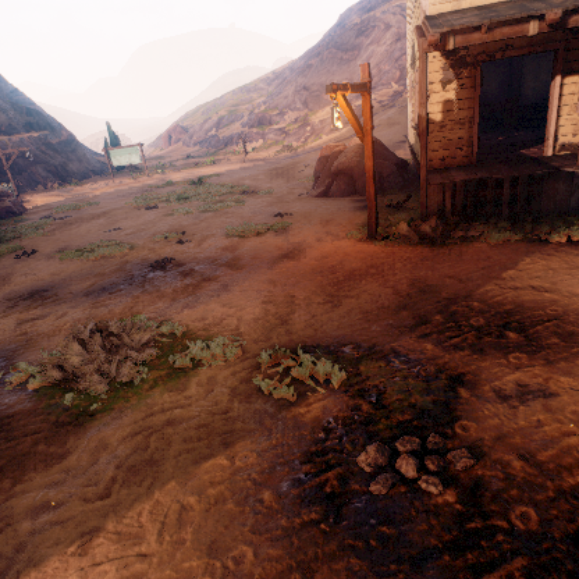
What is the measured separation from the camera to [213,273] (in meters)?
9.18

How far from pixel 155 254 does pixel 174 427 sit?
25.0 feet

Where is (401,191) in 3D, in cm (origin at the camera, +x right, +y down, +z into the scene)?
(359, -309, 1468)

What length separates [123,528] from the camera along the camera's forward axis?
331 centimetres

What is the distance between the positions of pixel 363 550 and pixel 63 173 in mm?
35883

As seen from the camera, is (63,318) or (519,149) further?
(519,149)

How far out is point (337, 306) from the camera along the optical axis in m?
6.80

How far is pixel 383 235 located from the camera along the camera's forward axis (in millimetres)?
9178

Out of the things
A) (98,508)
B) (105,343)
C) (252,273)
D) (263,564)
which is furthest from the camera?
(252,273)

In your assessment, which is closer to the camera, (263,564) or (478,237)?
(263,564)

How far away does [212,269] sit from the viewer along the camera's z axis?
31.1 ft

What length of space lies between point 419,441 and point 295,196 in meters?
13.6

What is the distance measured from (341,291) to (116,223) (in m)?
11.7

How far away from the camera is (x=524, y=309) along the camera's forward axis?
5921 millimetres

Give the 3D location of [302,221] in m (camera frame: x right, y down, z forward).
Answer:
(0.36, -1.82, 12.52)

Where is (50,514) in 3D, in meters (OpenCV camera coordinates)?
(-1.97, 1.86, 3.50)

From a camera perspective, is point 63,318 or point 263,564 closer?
point 263,564

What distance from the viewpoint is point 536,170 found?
9.41 meters

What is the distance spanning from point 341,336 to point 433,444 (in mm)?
2350

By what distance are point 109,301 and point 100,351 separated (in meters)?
3.06

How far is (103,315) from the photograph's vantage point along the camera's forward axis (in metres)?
7.71

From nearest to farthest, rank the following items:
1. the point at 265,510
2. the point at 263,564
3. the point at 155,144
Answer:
the point at 263,564 < the point at 265,510 < the point at 155,144

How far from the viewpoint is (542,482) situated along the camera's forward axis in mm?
3250
